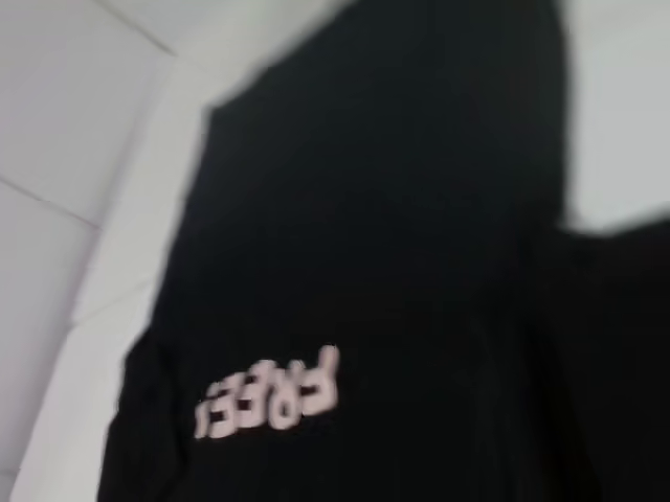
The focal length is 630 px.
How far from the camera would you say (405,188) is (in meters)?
0.47

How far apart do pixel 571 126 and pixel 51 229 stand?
0.89 meters

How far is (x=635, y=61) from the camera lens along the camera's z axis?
0.36 meters

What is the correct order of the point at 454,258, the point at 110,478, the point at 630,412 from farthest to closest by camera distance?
the point at 110,478 > the point at 454,258 > the point at 630,412

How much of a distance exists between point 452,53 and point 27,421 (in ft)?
2.65

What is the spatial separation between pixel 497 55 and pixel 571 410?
271mm

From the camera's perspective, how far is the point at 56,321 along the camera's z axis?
1004 mm

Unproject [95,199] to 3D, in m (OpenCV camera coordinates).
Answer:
(-0.422, -0.092, 1.099)

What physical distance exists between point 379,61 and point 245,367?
1.000ft

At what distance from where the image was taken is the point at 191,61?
109.5 cm

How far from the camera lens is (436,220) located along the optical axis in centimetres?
42.9

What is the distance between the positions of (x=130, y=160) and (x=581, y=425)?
3.218ft

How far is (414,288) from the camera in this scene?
1.361ft

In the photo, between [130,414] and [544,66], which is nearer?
[544,66]

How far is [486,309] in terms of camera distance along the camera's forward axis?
1.175 ft

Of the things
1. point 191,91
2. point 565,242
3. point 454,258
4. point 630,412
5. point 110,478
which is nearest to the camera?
point 630,412

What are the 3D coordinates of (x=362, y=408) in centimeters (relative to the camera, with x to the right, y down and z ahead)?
(1.4, 9.9, 40.4)

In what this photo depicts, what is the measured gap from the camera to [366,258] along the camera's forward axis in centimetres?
46.9

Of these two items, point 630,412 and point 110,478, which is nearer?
point 630,412

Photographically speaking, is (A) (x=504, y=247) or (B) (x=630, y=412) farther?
(A) (x=504, y=247)

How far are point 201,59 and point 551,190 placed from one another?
0.82 metres

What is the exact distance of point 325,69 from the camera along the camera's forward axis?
676mm

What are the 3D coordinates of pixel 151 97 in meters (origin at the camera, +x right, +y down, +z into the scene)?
(-0.355, -0.291, 1.194)
